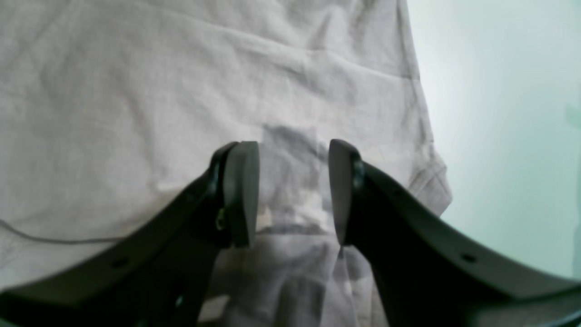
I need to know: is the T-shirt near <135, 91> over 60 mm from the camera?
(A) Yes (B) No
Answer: (A)
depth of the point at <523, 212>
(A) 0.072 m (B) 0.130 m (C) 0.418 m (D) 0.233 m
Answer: (D)
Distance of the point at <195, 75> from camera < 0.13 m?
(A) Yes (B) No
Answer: (B)
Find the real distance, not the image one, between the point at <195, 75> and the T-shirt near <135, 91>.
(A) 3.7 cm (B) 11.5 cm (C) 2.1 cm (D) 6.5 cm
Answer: (A)
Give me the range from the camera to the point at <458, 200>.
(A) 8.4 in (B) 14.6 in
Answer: (A)
